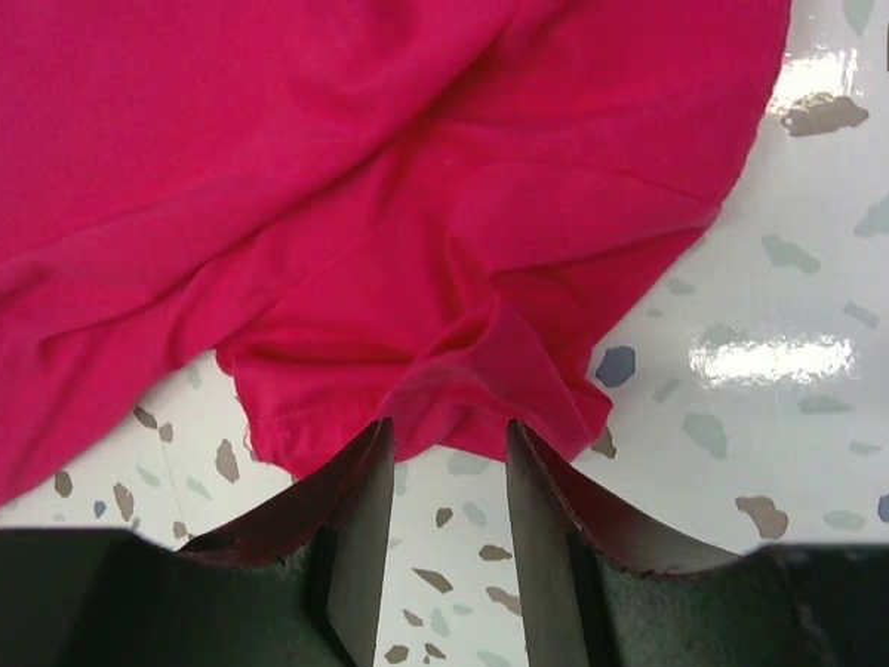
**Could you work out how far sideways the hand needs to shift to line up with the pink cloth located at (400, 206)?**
Left 17 millimeters

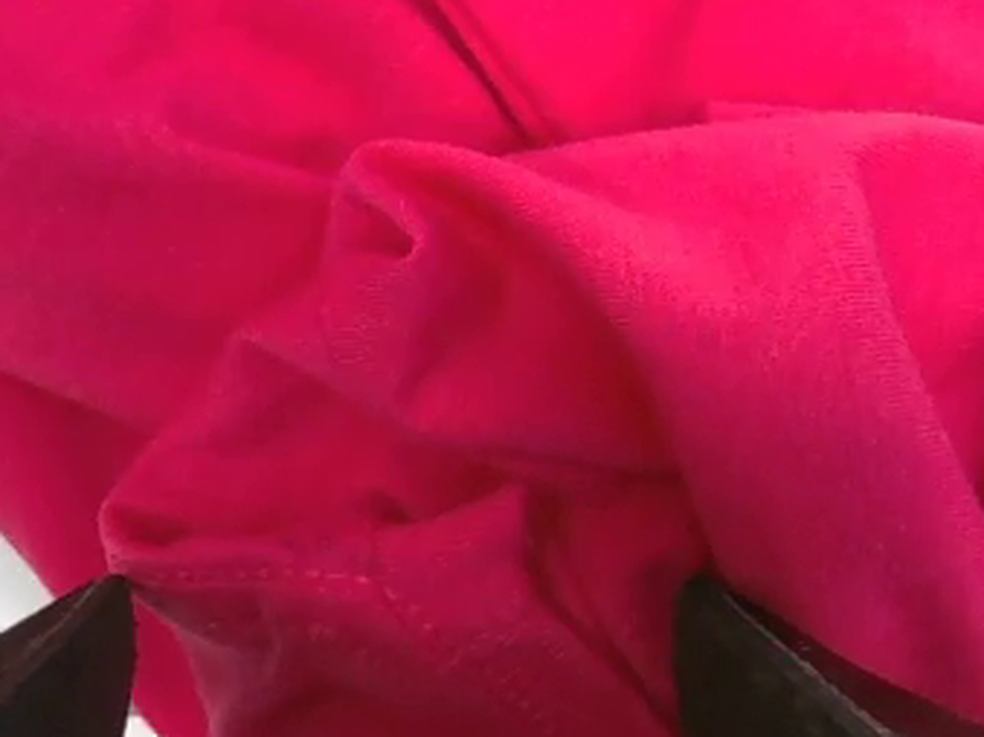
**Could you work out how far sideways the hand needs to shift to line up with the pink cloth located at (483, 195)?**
Right 9 millimeters

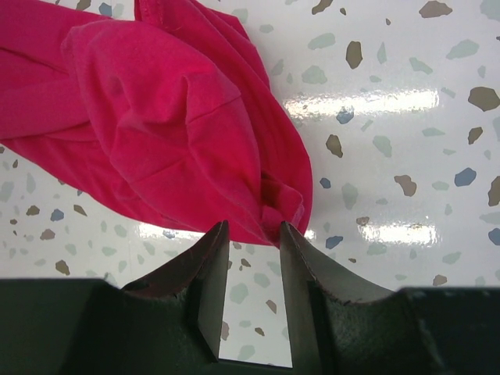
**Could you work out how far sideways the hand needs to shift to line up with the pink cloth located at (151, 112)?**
Left 63 millimeters

